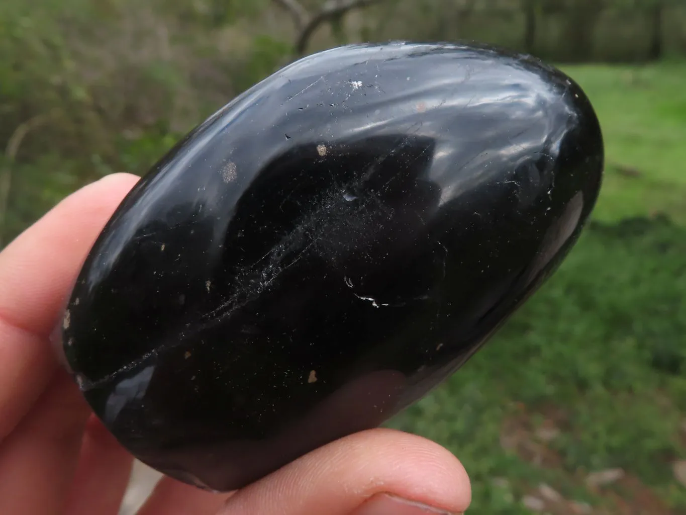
Query: What depth does the camera see the surface at (319, 378) at?
(A) 20.3 centimetres
(B) 12.9 centimetres
Result: B
Query: distance from camera to the black polished stone?
(A) 12.5 centimetres
(B) 27.4 centimetres
(C) 131.5 centimetres
(D) 60.1 centimetres
Result: A
Query: I'd like to know the distance between the black polished stone at (326, 253) and the surface at (144, 360).
(A) 1.6 centimetres
(B) 3.0 centimetres
(C) 5.9 centimetres
Result: B
Query: what is distance between the surface at (319, 378) and the surface at (158, 333)
(A) 14.6 centimetres
(B) 4.4 centimetres
(C) 2.4 centimetres
(D) 8.0 centimetres
Result: C
Query: How far back from the lens is the surface at (158, 333)?
(A) 27.3 centimetres
(B) 12.8 centimetres
Result: B
